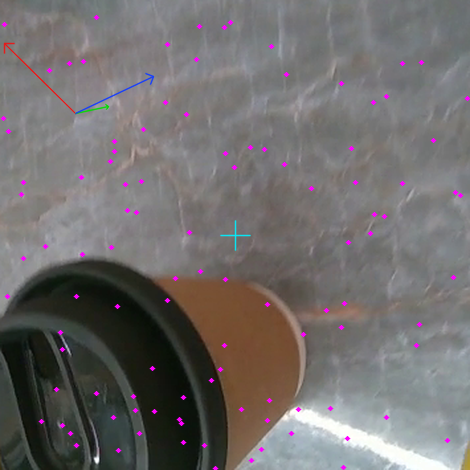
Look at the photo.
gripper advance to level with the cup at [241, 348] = 6 cm
